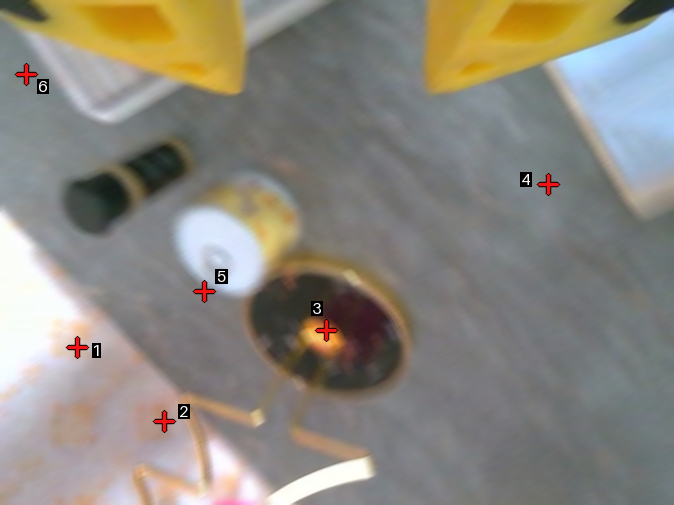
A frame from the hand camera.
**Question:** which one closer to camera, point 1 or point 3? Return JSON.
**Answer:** {"value": "point 3"}

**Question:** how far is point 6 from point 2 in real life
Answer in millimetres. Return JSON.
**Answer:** {"value_mm": 421}

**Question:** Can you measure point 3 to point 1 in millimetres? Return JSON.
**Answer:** {"value_mm": 326}

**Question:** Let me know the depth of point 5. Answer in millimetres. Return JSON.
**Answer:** {"value_mm": 467}

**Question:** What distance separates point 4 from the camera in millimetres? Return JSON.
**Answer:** {"value_mm": 298}

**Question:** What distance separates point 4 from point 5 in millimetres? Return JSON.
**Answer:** {"value_mm": 329}

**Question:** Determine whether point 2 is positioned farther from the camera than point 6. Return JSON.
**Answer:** {"value": true}

